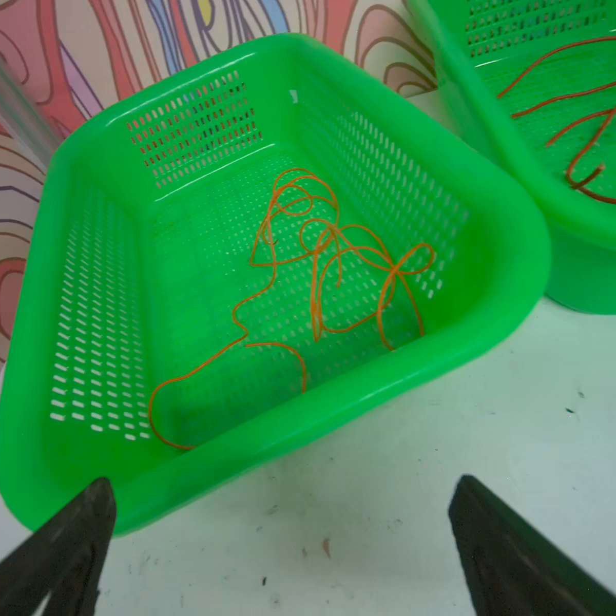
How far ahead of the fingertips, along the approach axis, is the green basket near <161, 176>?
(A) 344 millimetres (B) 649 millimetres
A
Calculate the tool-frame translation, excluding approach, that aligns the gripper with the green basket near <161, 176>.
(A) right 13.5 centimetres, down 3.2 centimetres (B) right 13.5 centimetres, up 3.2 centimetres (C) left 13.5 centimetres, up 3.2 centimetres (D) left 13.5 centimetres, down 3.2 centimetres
C
